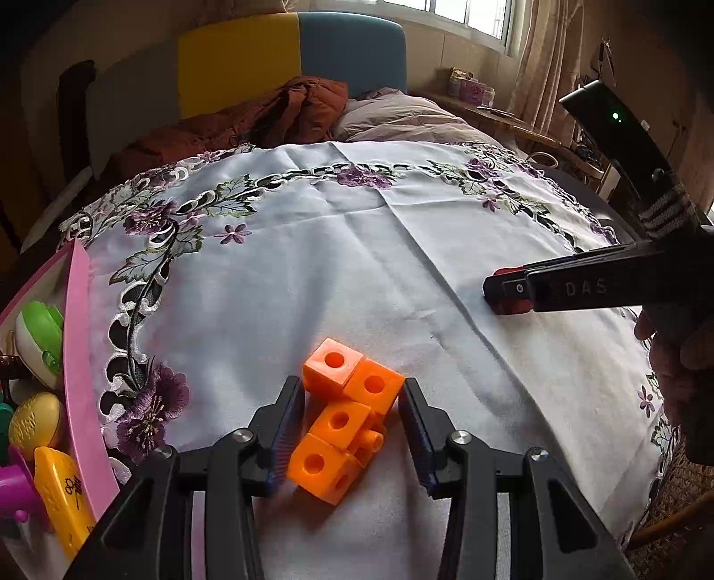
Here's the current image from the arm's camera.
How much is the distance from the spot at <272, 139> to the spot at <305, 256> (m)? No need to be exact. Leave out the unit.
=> 0.46
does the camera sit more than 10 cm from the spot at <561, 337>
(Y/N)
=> Y.
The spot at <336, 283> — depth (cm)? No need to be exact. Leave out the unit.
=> 17
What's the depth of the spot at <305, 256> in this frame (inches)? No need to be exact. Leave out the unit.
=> 7
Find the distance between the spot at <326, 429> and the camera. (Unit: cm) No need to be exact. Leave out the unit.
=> 10
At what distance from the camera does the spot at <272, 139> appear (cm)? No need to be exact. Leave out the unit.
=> 48
